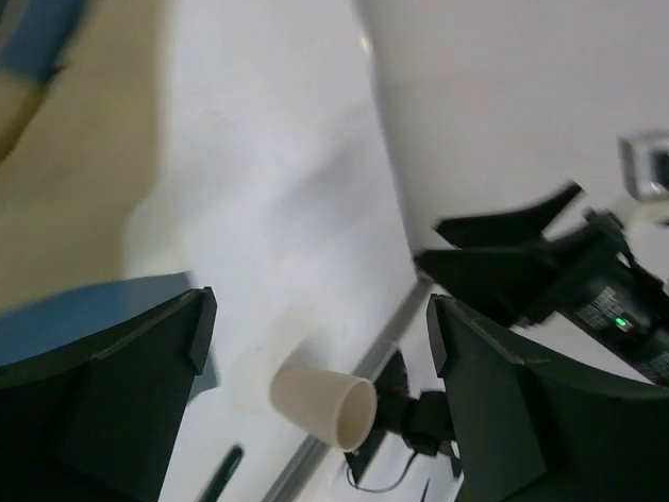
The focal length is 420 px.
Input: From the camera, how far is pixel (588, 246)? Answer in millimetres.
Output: approx. 245 millimetres
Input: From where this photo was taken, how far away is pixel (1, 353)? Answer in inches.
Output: approx. 10.8 inches
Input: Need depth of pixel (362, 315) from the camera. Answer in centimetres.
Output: approx. 63.5 centimetres
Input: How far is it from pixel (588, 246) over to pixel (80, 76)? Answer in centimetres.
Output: approx. 36.1 centimetres
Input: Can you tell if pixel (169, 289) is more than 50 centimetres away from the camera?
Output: no
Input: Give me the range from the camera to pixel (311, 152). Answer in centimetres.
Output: approx. 51.4 centimetres
